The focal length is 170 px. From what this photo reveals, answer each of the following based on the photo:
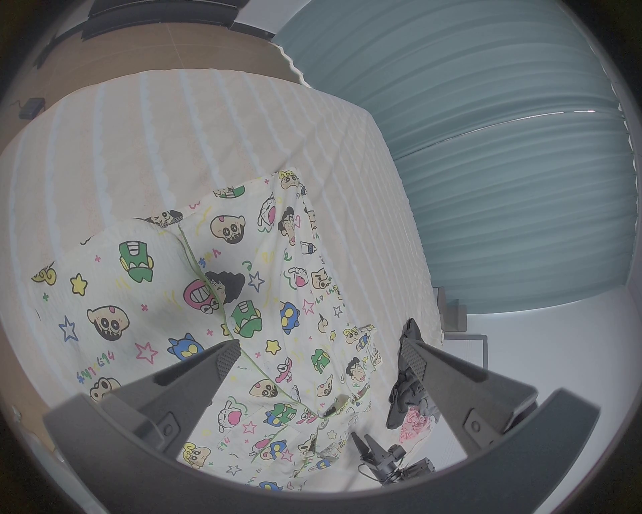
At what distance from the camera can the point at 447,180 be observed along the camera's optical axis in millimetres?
1014

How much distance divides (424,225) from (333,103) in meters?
1.17

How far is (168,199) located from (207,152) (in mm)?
97

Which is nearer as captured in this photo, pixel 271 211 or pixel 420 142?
pixel 271 211

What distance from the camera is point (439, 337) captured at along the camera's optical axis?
40.28 inches

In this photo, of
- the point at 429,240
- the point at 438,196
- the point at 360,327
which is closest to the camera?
the point at 360,327

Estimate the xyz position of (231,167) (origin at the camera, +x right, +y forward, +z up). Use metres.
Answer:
(-0.138, 0.233, 0.139)

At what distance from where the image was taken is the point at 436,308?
119.4cm

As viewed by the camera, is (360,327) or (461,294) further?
(461,294)

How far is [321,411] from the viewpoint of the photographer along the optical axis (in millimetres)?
273

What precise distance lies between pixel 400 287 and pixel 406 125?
43.88 inches

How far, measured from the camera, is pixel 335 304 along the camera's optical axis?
348mm

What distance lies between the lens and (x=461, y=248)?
120.9 cm

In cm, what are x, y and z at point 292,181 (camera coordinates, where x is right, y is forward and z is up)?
(-5.3, 30.5, 14.0)

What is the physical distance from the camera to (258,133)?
277 mm

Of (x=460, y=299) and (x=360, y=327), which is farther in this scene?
(x=460, y=299)

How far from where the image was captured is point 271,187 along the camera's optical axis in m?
0.26

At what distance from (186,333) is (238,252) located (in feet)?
0.39

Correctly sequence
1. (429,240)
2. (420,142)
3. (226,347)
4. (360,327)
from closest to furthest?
(226,347) → (360,327) → (420,142) → (429,240)

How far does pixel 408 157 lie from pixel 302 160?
111.9 cm

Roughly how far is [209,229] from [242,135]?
0.19m

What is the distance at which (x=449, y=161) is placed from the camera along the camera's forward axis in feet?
3.06

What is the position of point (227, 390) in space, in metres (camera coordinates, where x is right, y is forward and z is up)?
(-0.121, 0.174, -0.174)
